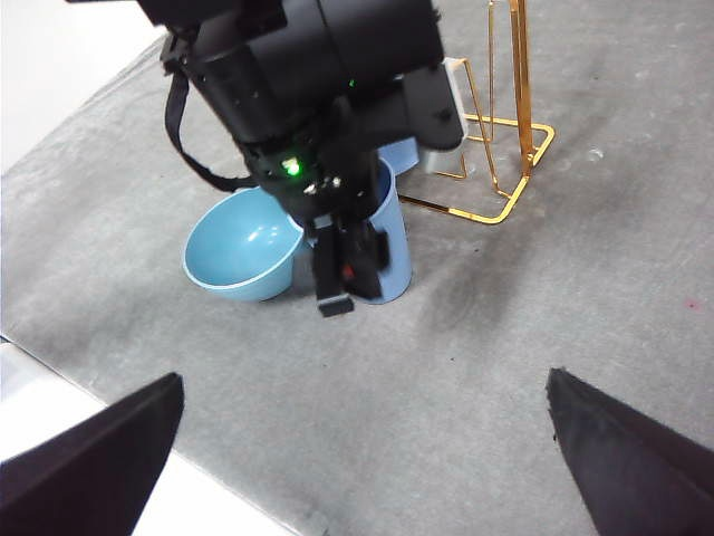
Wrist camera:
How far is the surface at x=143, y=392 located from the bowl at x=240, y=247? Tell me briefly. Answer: Somewhere around 39.0 centimeters.
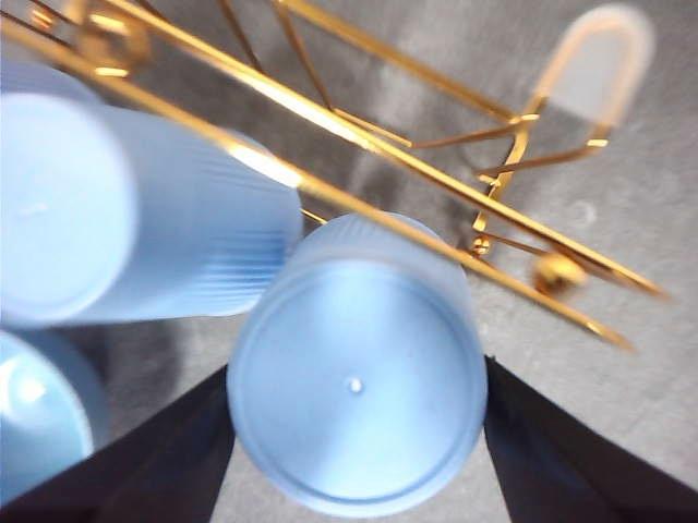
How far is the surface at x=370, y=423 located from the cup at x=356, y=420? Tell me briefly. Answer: Somewhere around 0.3 centimeters.
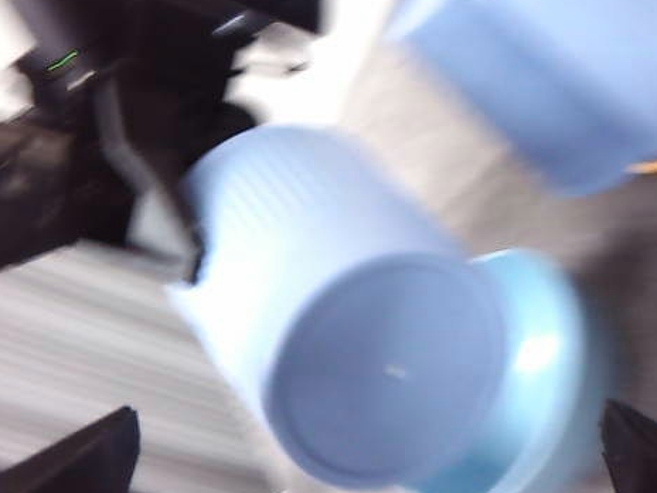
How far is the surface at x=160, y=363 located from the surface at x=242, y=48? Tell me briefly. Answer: Somewhere around 125.0 centimeters.
